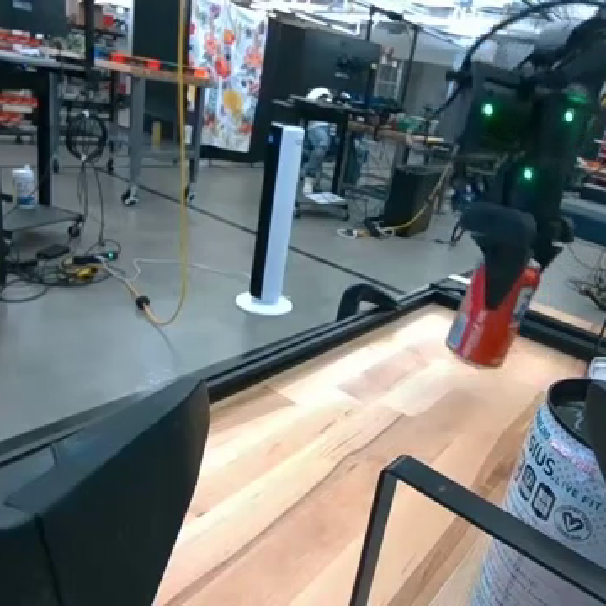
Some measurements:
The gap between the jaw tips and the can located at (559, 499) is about 0.087 metres.
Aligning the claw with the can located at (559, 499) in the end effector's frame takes 0.054 metres right and 0.056 metres down.
